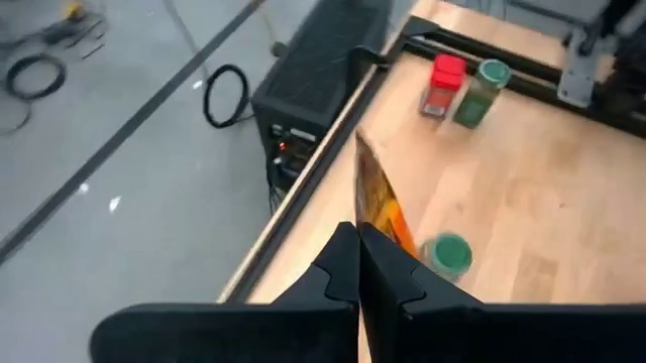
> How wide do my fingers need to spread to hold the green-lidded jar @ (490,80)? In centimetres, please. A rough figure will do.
Probably around 4 cm.
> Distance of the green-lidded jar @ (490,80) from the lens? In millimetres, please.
Maybe 454 mm.
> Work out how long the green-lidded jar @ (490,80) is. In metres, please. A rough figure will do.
Around 0.11 m, longest side.
